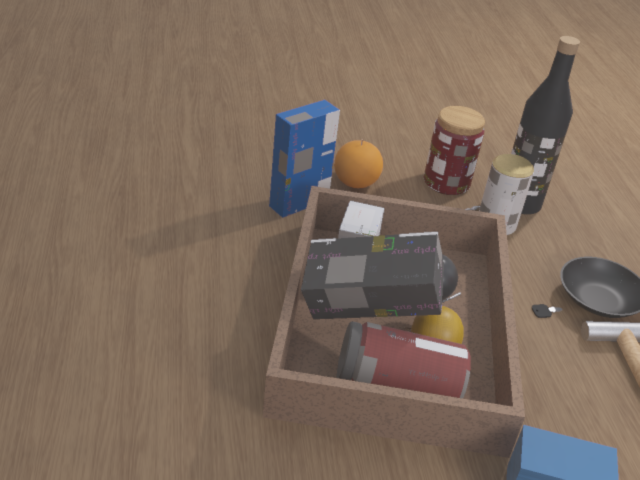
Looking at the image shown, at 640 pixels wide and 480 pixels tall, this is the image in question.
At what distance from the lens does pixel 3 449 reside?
90.1 cm

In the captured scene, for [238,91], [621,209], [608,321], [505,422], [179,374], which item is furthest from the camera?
[238,91]

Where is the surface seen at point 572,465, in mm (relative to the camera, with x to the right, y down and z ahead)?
(273, 244, 868)

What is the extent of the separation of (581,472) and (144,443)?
0.488 metres

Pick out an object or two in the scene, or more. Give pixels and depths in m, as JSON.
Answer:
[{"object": "bottle", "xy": [546, 124], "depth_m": 1.266}, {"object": "jar", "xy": [454, 150], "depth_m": 1.335}]

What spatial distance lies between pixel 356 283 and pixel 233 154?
52.1cm

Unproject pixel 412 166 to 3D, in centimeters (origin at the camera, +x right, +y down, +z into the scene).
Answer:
(16.8, -13.4, 145.8)

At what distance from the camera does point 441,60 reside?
182.9 cm

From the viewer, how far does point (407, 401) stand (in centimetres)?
92.4

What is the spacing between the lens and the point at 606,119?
1.679 m

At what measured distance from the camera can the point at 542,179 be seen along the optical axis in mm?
1330

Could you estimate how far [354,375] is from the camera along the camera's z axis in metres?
0.961

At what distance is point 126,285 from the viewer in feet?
3.720

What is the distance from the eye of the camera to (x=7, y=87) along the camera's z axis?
1.539 m

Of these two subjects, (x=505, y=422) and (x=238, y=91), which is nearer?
(x=505, y=422)

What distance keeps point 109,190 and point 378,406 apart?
620 mm

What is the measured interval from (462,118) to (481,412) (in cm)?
58.0

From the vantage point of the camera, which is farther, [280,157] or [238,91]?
[238,91]
